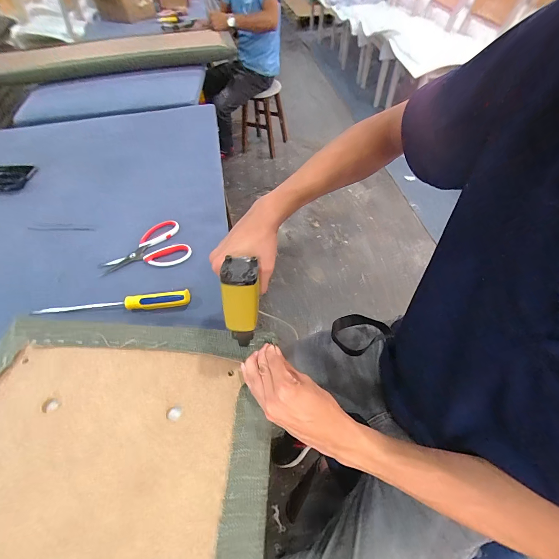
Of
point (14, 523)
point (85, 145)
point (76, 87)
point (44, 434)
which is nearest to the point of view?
point (14, 523)

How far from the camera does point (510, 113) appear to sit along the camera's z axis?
24.7cm

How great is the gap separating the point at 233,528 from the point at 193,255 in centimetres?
45.0

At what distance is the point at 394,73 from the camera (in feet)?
6.943

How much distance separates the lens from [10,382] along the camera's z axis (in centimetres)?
37.4

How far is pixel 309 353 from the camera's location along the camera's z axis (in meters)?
0.580

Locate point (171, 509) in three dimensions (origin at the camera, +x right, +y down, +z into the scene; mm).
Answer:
(-114, 245, 298)

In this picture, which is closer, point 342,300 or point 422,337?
point 422,337

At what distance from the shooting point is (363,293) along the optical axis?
1.377m

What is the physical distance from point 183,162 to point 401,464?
0.858 m

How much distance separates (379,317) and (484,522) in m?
1.017

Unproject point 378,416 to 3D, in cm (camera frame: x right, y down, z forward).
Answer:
(16.5, 22.9, 47.0)

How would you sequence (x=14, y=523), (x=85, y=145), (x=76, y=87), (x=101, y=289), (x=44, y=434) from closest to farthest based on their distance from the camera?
(x=14, y=523)
(x=44, y=434)
(x=101, y=289)
(x=85, y=145)
(x=76, y=87)

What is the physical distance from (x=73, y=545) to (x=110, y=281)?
15.68 inches

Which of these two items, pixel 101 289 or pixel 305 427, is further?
pixel 101 289

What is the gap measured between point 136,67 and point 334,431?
5.319 feet

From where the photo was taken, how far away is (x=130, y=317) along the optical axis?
0.507 meters

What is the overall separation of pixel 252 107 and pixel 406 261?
1422mm

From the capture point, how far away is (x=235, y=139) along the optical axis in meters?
2.280

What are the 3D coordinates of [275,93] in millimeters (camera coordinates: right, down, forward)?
(-26, -1251, 1904)

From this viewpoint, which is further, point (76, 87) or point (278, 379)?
point (76, 87)

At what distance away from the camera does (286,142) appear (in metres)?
2.277

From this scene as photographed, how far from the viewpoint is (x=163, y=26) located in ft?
6.140
